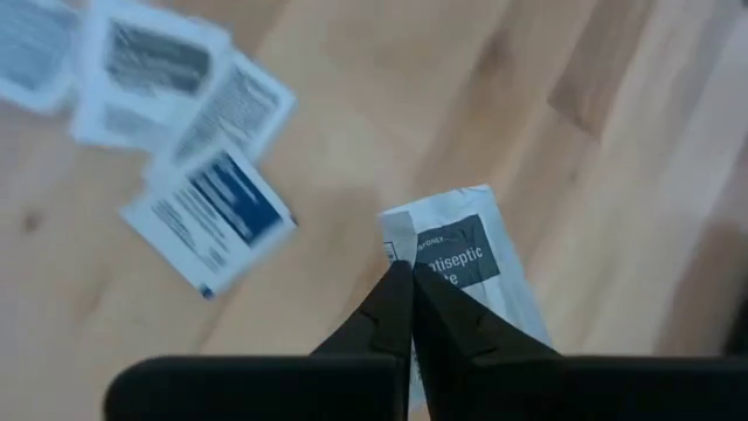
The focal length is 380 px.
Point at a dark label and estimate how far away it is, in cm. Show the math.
Pixel: (456, 252)
Edge pixels: (443, 225), (465, 287)
Span in the image = √((465 - 443)² + (287 - 225)²) = 66 px
Real span ≈ 1.9 cm
Depth = focal length · real span / span in the image = 380 · 1.9 / 66 = 10.9 cm
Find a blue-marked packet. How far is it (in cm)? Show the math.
Pixel: (214, 220)
Edge pixels: (164, 257), (261, 178)
Span in the image = √((261 - 164)² + (257 - 178)²) = 125 px
Real span ≈ 4.9 cm
Depth = focal length · real span / span in the image = 380 · 4.9 / 125 = 14.9 cm
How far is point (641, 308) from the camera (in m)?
0.215
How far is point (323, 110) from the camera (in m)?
0.166
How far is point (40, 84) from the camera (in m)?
0.138
